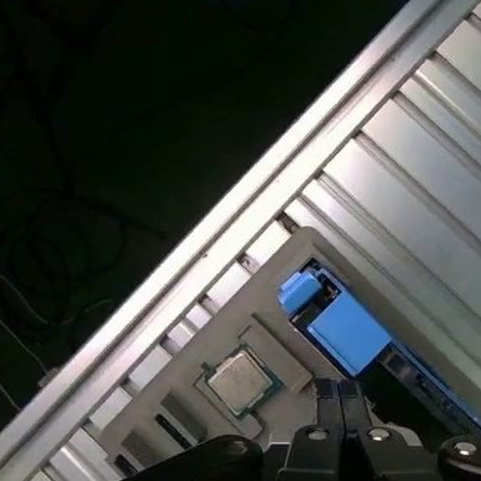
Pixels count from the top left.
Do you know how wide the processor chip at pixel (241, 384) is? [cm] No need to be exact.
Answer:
Something like 3 centimetres.
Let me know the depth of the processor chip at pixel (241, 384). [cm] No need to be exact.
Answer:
Somewhere near 32 centimetres.
